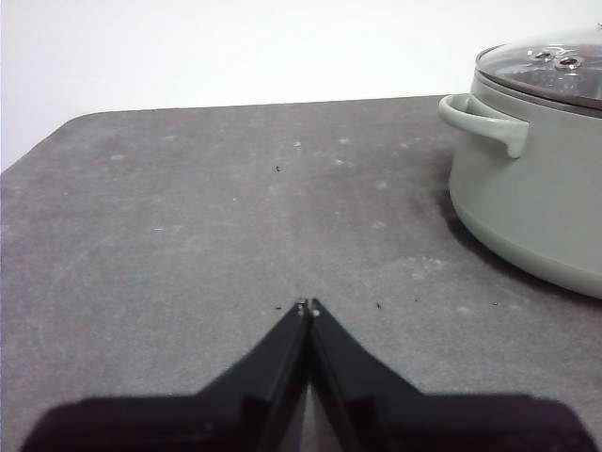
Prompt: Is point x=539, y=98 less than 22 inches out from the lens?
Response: Yep

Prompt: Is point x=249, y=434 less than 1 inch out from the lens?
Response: Nope

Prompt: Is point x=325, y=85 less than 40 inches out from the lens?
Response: Yep

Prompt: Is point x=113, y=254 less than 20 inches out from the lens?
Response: Yep

